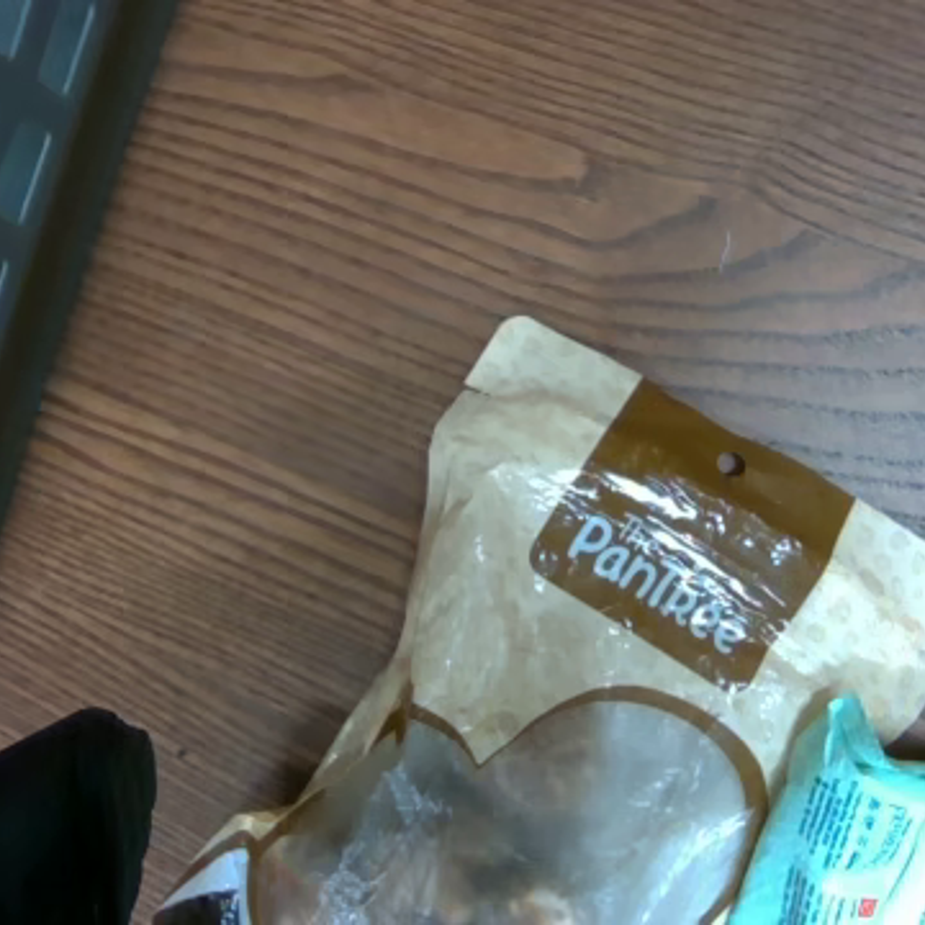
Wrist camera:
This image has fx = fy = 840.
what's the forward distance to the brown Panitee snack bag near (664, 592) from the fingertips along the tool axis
11.6 cm

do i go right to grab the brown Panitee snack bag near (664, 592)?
yes

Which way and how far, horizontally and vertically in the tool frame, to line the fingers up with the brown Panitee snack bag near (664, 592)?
right: 3.5 cm; down: 5.7 cm

